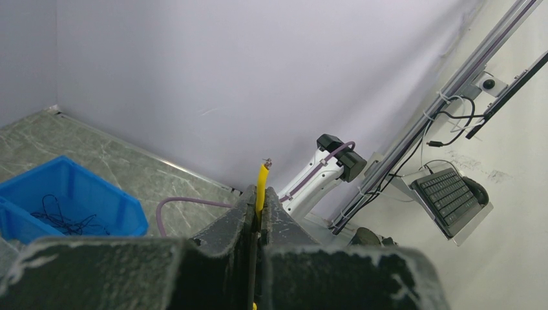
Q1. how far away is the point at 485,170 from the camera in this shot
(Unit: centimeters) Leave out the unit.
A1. 104.7

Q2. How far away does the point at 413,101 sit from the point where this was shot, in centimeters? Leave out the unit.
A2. 77.1

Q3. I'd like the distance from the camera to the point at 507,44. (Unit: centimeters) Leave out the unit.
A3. 78.8

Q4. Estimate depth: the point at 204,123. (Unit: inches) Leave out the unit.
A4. 34.1

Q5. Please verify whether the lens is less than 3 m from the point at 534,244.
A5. Yes

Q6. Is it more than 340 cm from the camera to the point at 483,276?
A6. No

